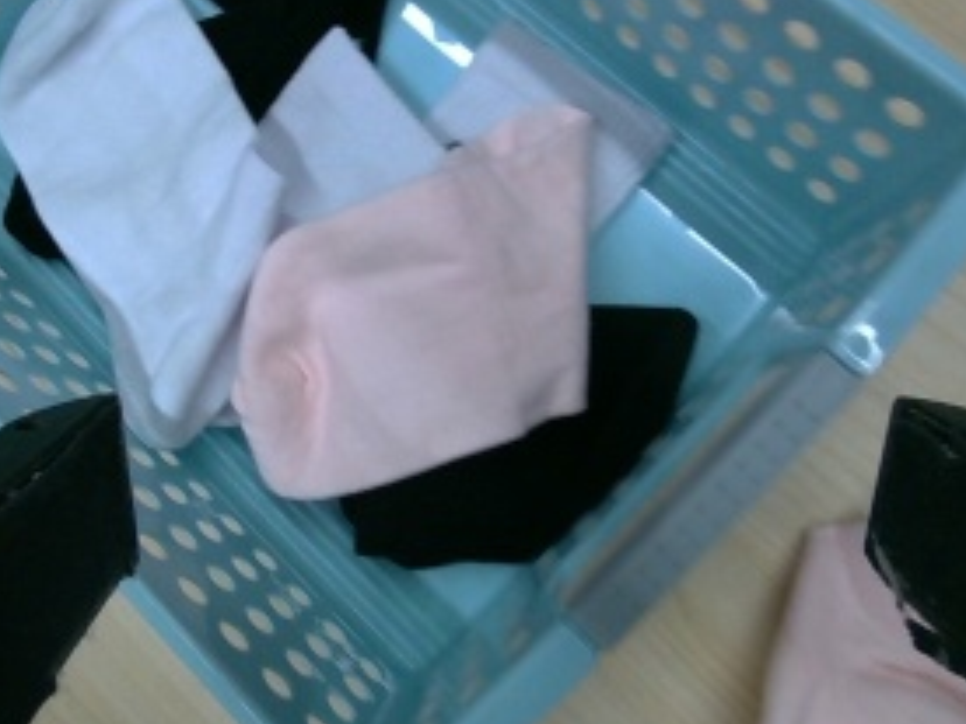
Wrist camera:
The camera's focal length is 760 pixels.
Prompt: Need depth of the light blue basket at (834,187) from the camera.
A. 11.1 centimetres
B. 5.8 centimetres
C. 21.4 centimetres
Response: C.

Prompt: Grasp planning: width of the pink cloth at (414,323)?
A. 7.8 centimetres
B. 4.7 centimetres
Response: A.

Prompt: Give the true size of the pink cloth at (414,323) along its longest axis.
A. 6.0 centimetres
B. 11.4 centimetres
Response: B.

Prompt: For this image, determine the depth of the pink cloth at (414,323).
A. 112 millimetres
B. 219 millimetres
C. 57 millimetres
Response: B.

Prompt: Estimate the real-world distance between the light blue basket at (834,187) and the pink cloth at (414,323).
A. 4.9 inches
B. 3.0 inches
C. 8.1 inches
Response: A.

